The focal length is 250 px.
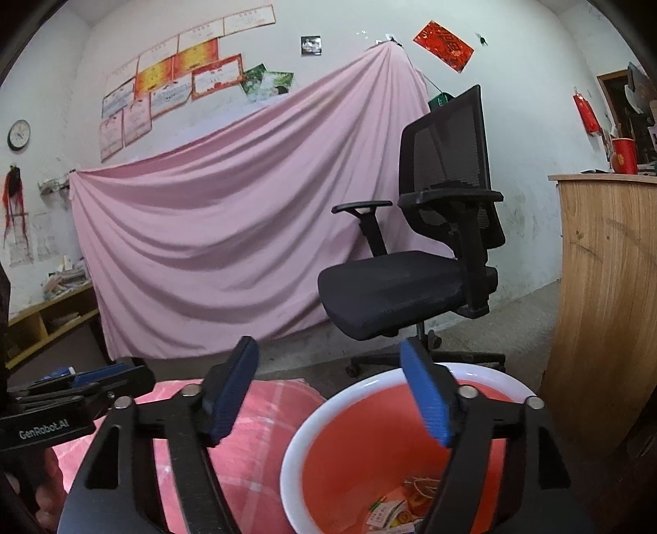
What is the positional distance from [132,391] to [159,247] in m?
1.052

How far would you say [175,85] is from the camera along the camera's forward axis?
2.759ft

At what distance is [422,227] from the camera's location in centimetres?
85.6

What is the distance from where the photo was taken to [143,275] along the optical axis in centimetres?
94.1

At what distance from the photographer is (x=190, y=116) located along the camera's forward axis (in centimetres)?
89.7

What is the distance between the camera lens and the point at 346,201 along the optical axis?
39.06 inches

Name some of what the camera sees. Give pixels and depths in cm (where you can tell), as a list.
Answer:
- round clock (19, 134)
- red cup (624, 155)
- trash (405, 507)
- black office chair (415, 284): 54.0 cm
- big pink sheet (230, 230): 96.2 cm
- red paper sign (444, 45)

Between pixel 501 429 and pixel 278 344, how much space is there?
1.172 m

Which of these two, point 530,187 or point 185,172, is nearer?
point 185,172

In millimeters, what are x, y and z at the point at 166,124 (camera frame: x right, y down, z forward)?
(-785, -738, 890)

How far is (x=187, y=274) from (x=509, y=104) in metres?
2.004

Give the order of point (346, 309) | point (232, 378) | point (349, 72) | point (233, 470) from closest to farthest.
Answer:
point (232, 378), point (233, 470), point (346, 309), point (349, 72)

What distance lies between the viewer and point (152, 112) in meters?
0.861

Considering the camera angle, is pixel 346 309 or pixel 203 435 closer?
pixel 203 435

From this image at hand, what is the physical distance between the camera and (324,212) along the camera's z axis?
39.37 inches

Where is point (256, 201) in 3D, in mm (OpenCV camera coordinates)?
(-280, -296, 962)

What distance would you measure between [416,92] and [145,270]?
4.873ft

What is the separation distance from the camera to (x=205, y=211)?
96.3cm
